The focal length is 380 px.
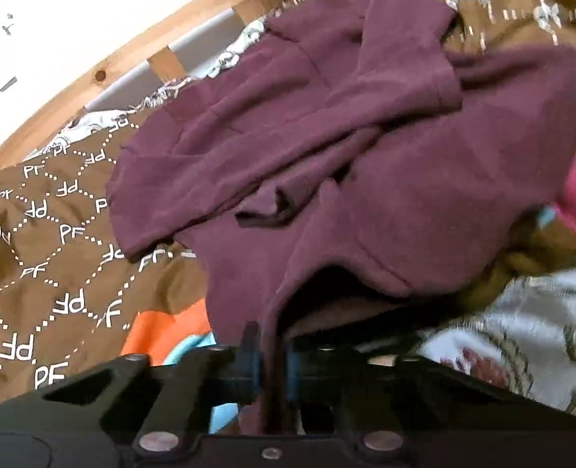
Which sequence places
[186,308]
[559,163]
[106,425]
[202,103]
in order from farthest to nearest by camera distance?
[202,103], [186,308], [559,163], [106,425]

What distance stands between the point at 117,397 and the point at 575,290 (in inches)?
7.85

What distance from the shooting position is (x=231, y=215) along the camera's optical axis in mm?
302

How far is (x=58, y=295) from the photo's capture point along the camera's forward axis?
324 mm

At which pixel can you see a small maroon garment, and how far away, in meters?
(370, 153), 0.265 meters

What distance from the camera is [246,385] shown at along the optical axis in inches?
3.74

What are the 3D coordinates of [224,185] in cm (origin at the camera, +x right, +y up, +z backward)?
(-5.5, 4.2, -32.6)

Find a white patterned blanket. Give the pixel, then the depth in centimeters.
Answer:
[575,337], 12.7 centimeters

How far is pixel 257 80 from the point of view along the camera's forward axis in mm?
427

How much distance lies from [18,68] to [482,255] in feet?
2.561

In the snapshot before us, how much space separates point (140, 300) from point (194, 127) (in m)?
0.215

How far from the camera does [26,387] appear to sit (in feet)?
0.740

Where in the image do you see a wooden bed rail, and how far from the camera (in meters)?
(73,102), 0.568 meters

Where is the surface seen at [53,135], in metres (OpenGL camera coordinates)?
(-0.415, 0.178, -0.571)

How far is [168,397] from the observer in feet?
0.234

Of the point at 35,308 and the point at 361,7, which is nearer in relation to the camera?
the point at 35,308

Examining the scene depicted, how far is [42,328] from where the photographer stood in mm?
289

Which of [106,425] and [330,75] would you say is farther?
[330,75]

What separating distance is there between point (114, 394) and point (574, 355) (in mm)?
169

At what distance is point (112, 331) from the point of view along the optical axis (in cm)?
27.1
